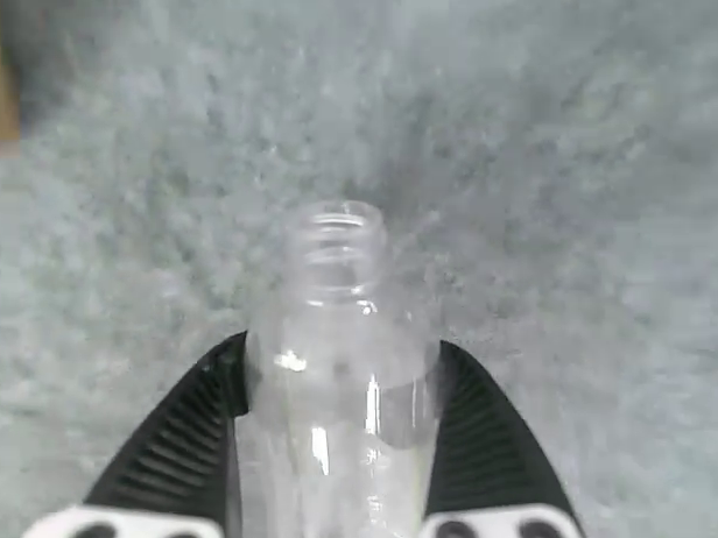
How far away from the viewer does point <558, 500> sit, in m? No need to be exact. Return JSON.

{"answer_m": 0.08}

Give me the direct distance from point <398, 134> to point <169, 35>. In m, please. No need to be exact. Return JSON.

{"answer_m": 0.06}

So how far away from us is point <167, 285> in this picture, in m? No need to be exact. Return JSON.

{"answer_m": 0.16}

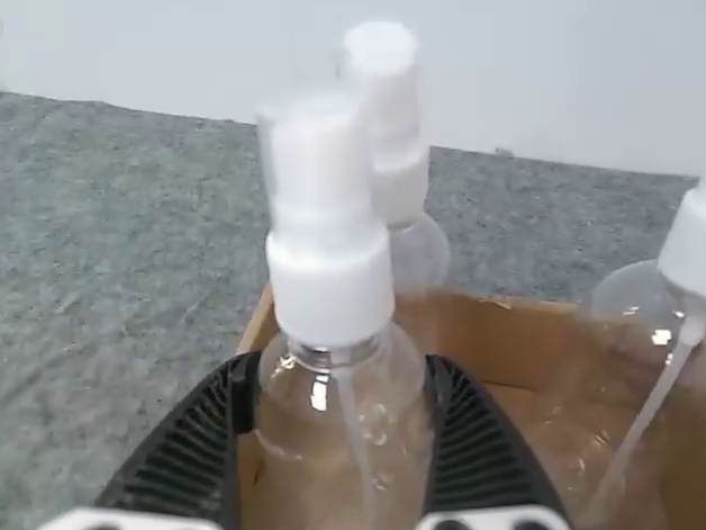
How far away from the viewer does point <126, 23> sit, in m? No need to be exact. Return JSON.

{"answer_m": 0.45}

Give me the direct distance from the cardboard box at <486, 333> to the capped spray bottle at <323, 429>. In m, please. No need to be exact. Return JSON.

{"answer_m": 0.18}

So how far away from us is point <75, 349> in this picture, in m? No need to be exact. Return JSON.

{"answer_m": 0.31}

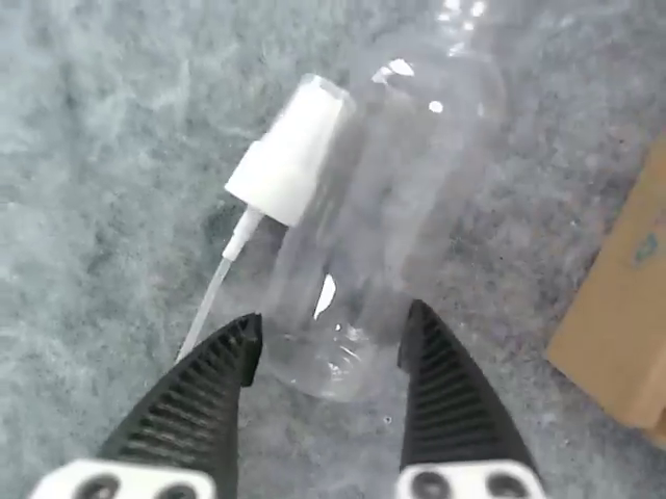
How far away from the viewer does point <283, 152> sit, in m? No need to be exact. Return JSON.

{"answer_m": 0.14}

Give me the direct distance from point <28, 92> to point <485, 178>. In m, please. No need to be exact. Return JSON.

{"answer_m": 0.16}

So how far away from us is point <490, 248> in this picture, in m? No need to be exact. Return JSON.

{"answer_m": 0.15}

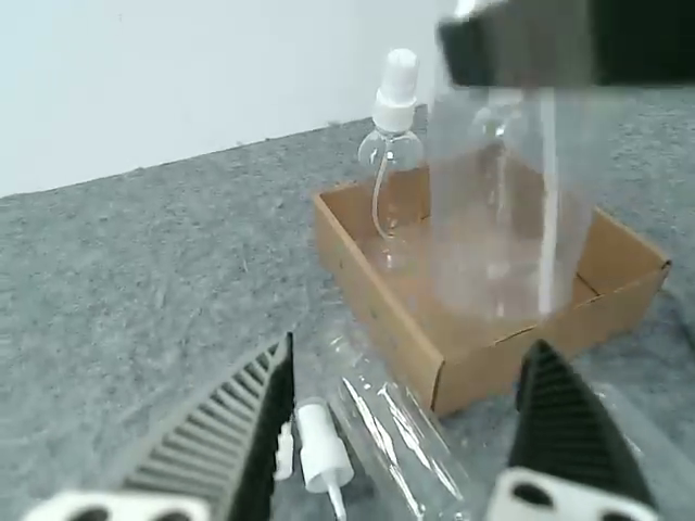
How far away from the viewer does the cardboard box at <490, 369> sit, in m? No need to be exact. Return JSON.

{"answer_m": 0.29}

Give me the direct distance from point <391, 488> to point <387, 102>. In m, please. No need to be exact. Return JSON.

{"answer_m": 0.23}

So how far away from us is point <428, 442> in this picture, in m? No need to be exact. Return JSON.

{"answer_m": 0.29}

